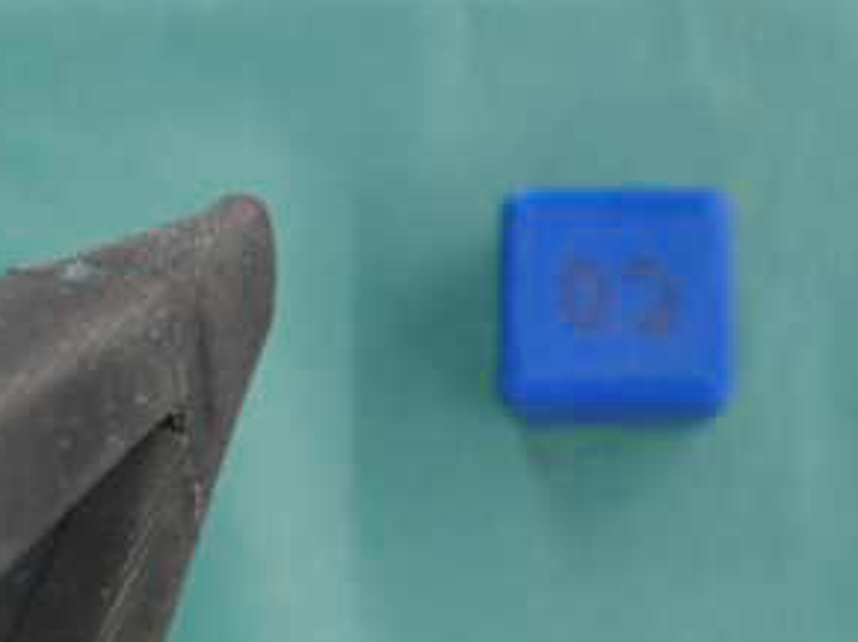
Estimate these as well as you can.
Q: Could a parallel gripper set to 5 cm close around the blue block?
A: yep
